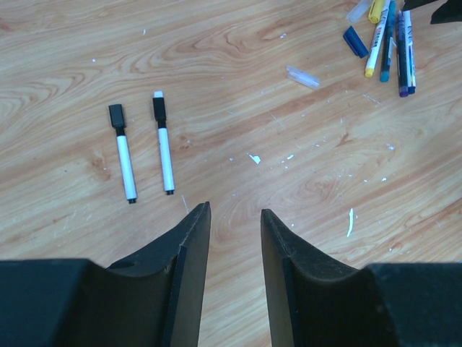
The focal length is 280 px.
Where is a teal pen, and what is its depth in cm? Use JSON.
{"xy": [387, 50], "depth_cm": 36.3}
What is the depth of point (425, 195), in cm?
35.8
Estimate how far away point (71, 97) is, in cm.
29.6
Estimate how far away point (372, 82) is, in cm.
36.2
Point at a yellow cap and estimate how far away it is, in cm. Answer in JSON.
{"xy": [372, 12], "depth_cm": 36.5}
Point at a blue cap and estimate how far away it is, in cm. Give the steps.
Pixel: (350, 35)
Endpoints: (346, 30), (364, 57)
Apparent size = sqrt((364 - 346)^2 + (57 - 30)^2) = 32 px
True size: about 4.0 cm
Distance from the camera = focal length * true size / apparent size = 280 * 4.0 / 32 = 35.0 cm
